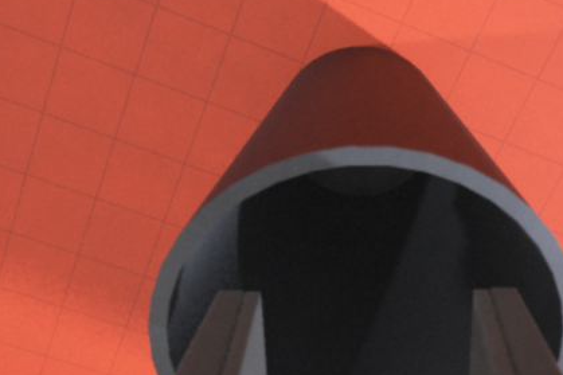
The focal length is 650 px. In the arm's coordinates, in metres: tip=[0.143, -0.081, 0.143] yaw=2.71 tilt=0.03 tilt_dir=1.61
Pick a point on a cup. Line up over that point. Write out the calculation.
Cup: pixel (364, 270)
Where the gripper would land: (360, 108)
Gap right in the picture ≈ 0.000 m
Gap up in the picture ≈ -0.033 m
Picture right, in the arm's axes = (cos(yaw), sin(yaw)) = (cos(2.71), sin(2.71)) = (-0.908, 0.418)
Picture up, in the arm's axes = (-sin(yaw), cos(yaw)) = (-0.418, -0.908)
Move = gap right × picture right + gap up × picture up = 0.000 × (-0.908, 0.418) + (-0.033) × (-0.418, -0.908) = (0.014, 0.030) m
New position = tip + move = (0.143, -0.081) + (0.014, 0.030) = (0.157, -0.051) m
Distance to move = √(0.014² + 0.030²) = 0.033 m
Lined up to begin with (within 0.02 m)? 0.033 ≥ 0.02, so no
